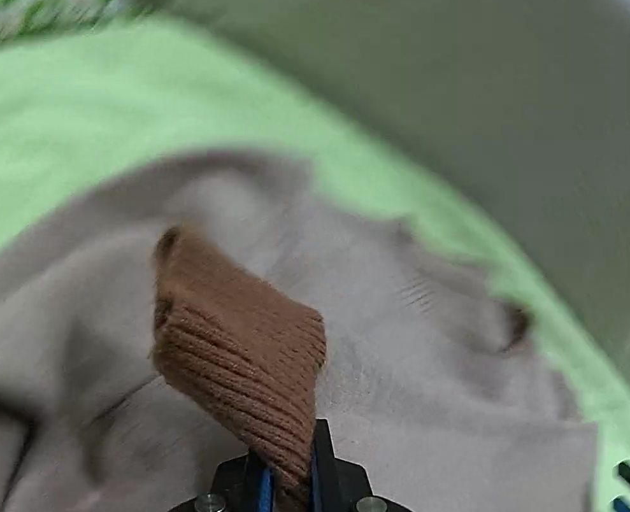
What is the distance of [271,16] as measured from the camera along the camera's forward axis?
1.062 ft

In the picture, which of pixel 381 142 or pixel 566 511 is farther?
pixel 381 142

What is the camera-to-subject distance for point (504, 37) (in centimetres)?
28.2

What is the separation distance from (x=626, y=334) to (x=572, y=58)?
343 mm

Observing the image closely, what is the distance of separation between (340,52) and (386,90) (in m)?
0.055

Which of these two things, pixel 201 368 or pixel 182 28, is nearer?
pixel 201 368

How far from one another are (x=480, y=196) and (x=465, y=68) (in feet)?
0.427

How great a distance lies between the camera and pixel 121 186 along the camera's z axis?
18.8cm

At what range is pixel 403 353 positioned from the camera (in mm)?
228

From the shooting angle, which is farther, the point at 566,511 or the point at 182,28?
the point at 182,28

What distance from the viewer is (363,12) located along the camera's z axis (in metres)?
0.304

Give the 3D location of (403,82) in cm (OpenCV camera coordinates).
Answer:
(8.1, -16.1, 33.4)

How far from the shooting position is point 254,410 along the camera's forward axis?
9.1 cm

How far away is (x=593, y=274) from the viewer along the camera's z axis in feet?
1.225

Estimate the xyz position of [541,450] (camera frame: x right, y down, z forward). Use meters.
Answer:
(0.187, 0.148, 0.255)

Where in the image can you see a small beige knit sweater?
(57, 385)

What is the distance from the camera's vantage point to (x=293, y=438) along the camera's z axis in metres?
0.092

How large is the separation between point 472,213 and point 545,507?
0.943 ft
